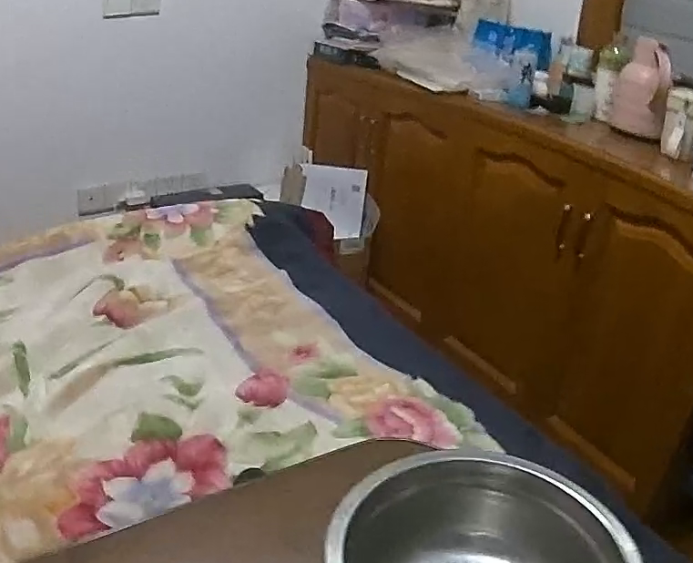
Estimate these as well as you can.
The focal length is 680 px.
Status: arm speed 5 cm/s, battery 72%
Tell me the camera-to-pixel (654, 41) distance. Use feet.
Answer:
4.4 feet
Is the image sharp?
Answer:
No, it looks rather soft and a bit grainy, with fine details smeared.
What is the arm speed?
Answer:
The arm speed is 5 cm/s.
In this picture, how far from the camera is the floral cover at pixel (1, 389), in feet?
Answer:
2.6 feet
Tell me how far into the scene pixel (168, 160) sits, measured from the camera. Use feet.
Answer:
6.7 feet
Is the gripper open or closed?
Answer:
I can't tell, because no gripper fingers are clearly visible in the photo.
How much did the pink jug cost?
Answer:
Can't tell from a photo.
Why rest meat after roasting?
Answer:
Resting lets the juices settle so that less is lost when the meat is cut.
